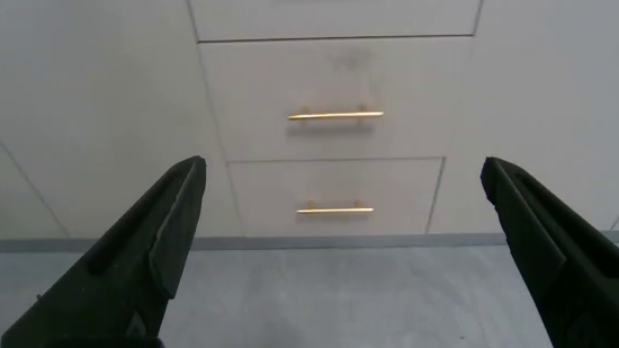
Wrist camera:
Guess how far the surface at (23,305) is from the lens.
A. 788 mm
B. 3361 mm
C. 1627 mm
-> A
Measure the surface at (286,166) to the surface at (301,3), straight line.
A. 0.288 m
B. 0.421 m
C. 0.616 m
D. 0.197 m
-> A
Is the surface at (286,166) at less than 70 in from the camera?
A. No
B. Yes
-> B
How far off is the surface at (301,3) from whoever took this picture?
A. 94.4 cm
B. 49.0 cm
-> B
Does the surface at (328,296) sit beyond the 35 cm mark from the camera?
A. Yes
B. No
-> A
